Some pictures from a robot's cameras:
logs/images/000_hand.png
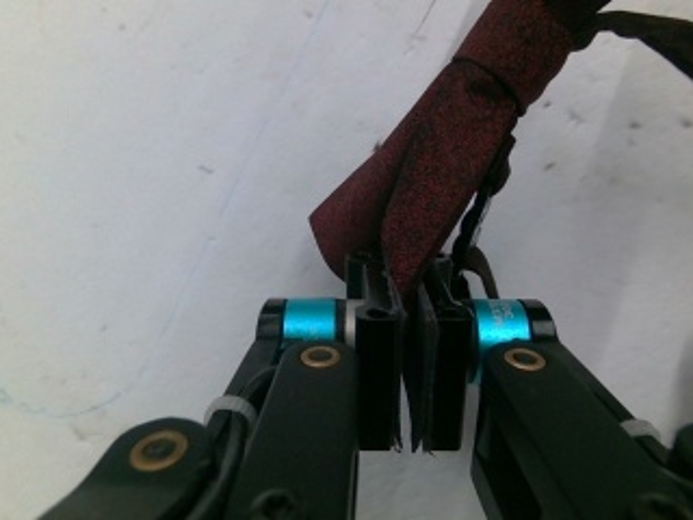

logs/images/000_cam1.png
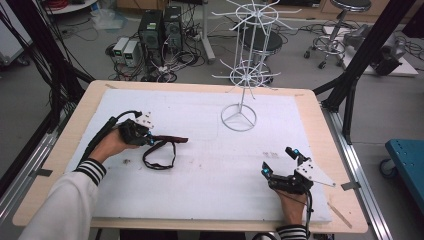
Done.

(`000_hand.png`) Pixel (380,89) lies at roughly 153 mm from the camera.
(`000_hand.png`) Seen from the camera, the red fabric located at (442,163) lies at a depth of 83 mm.
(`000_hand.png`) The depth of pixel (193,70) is 165 mm.
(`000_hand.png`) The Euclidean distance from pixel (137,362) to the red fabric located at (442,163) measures 112 mm.
